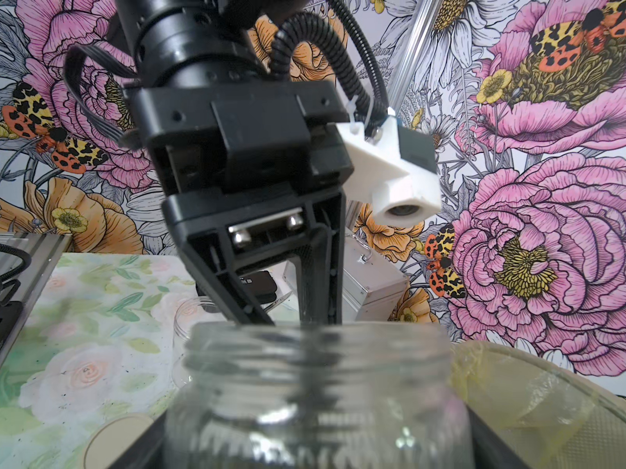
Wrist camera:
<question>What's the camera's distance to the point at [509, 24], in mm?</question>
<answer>About 506 mm</answer>
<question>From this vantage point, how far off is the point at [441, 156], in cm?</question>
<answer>About 60.9 cm</answer>
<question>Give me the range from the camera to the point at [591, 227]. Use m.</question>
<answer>About 0.385 m</answer>
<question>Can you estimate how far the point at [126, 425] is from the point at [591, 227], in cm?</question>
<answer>About 71.1 cm</answer>
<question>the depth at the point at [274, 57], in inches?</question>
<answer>About 4.8 in</answer>
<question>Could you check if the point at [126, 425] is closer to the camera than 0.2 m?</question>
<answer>No</answer>
